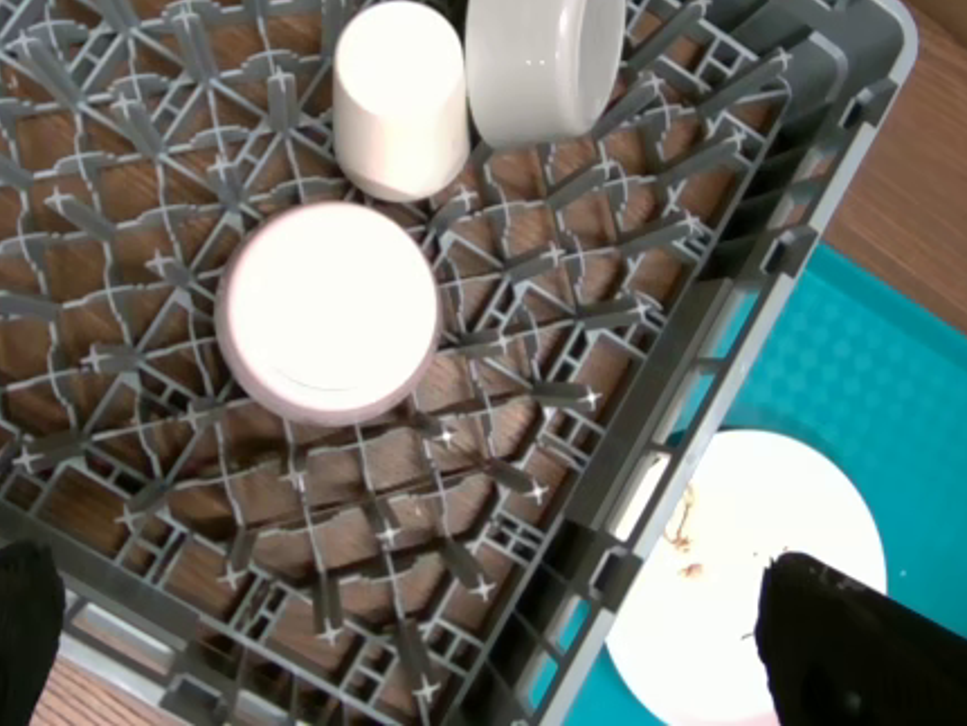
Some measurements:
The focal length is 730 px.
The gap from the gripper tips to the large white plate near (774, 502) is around 43.2 cm.
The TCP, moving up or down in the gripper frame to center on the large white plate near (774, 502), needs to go 22.9 cm down.
